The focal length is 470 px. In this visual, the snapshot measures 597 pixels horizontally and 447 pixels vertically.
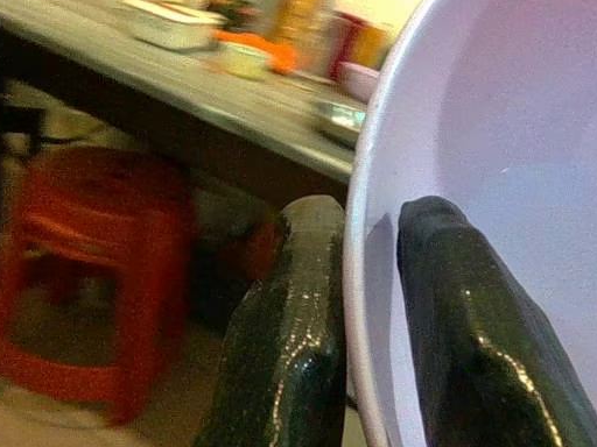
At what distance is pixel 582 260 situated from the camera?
0.381 ft

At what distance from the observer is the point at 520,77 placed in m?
0.104

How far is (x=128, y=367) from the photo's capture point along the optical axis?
0.976 m

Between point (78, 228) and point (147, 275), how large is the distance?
0.485 ft

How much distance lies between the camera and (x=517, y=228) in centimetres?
11.4

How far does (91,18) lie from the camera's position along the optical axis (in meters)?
0.909

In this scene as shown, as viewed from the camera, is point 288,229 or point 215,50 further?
point 215,50

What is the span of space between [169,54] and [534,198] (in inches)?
33.16

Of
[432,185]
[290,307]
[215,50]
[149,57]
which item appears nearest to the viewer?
[290,307]

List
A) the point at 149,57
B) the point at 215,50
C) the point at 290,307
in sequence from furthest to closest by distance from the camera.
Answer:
the point at 215,50
the point at 149,57
the point at 290,307

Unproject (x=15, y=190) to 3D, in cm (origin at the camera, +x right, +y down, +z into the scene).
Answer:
(-52.7, -6.3, 90.4)

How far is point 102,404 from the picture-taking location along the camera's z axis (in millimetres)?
1052

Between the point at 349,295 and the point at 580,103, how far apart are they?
0.271ft

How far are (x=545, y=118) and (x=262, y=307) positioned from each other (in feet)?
0.283

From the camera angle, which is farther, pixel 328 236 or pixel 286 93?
pixel 286 93

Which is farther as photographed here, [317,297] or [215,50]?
[215,50]

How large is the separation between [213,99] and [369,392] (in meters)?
0.621

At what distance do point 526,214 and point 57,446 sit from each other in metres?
1.067

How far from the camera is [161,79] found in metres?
0.654

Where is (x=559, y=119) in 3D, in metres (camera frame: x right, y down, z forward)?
(0.063, -0.025, 0.110)

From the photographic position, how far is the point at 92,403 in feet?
3.441

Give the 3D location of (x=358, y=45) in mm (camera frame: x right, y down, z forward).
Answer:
(145, -430, 1120)

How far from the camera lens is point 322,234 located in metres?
0.077
